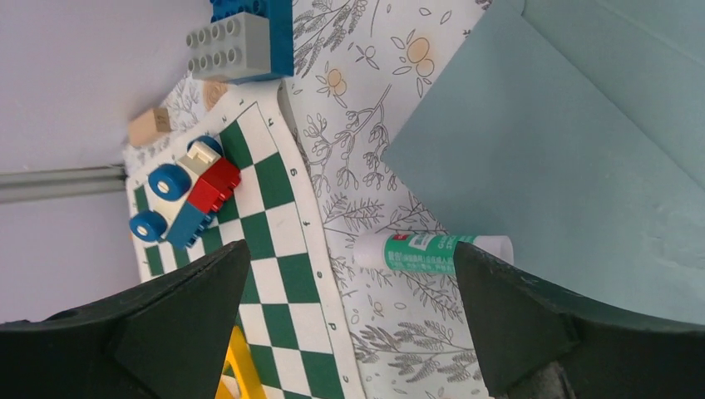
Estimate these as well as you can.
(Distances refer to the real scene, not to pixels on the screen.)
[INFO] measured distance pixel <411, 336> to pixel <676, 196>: 6 in
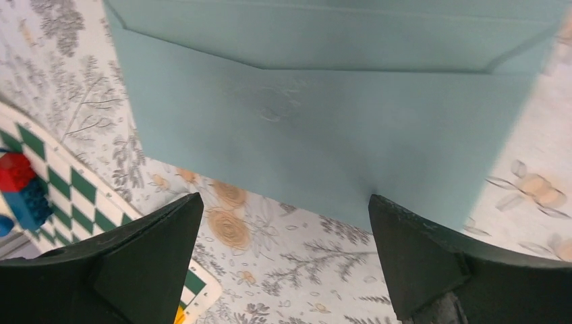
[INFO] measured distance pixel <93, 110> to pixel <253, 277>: 7 in
